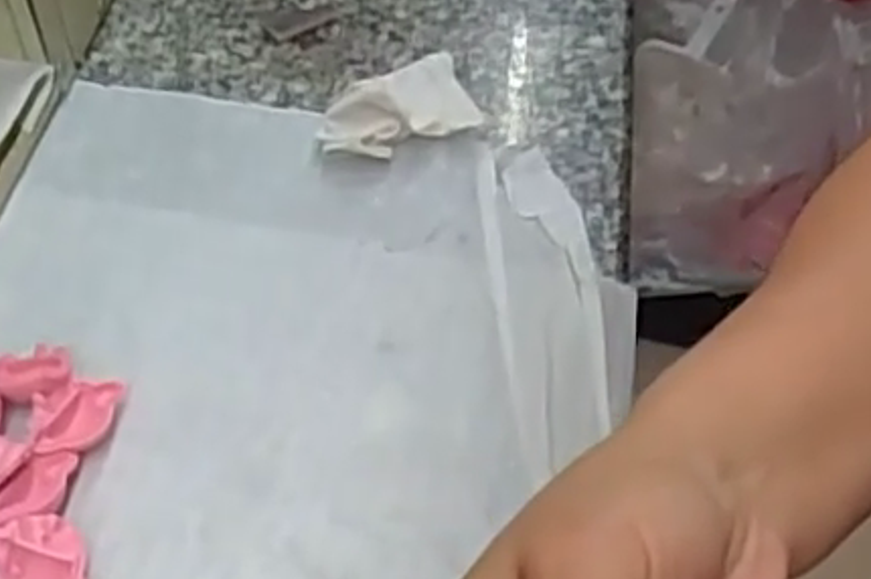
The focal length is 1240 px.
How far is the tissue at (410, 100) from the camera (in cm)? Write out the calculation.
Edges: (319, 145), (469, 95)
Physical size ≈ 6.8 cm
Size in the image = √((469 - 319)² + (145 - 95)²) = 158 px
Distance = focal length · physical size / size in the image = 1240 · 6.8 / 158 = 53.4 cm
